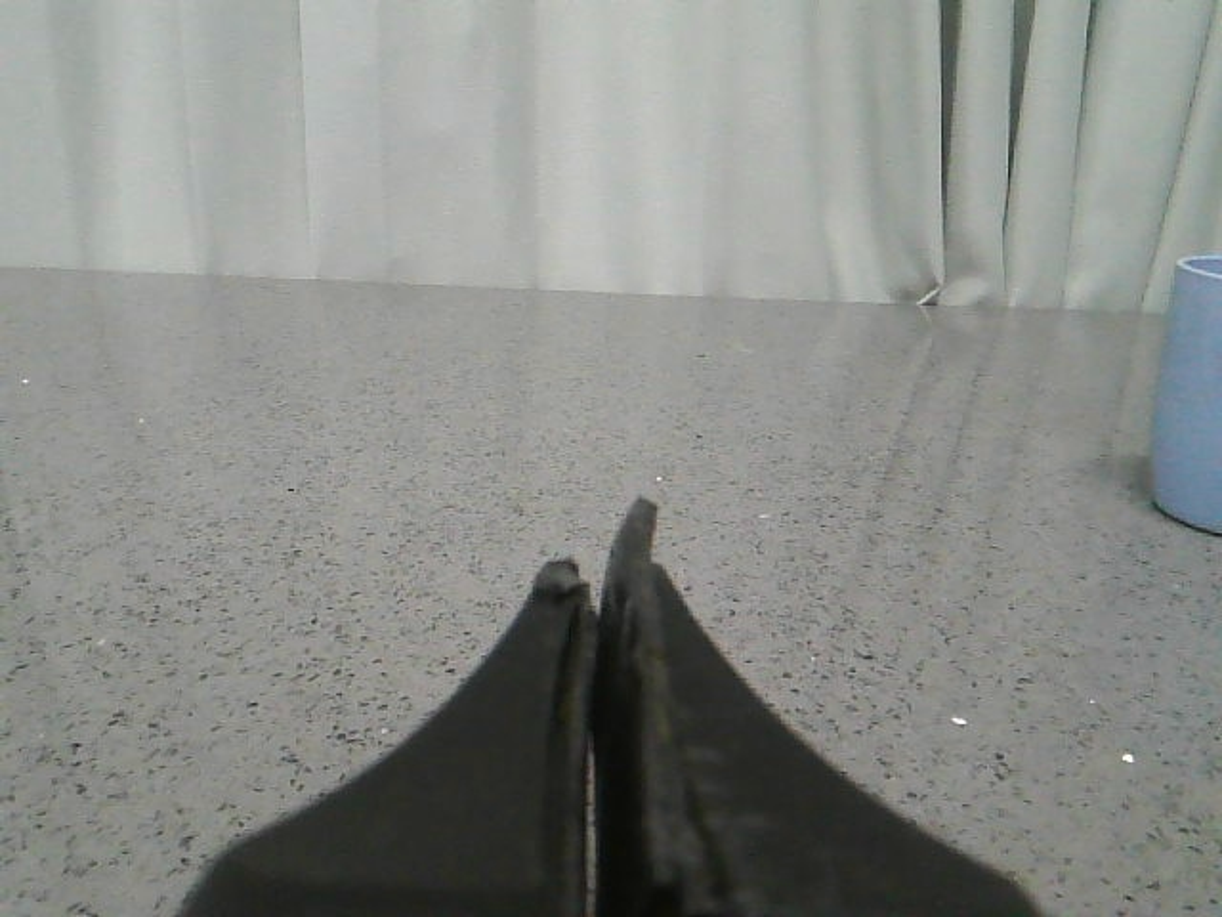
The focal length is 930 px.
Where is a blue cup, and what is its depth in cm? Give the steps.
Location: (1186, 459)
Endpoints: (1186, 258), (1186, 522)
Size in the image = 522 - 258 = 264 px
Real size ~ 10.9 cm
Depth = focal length * real size / size in the image = 930 * 10.9 / 264 = 38.4 cm
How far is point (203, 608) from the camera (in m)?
0.305
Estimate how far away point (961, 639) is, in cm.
30.7
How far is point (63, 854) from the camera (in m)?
0.209
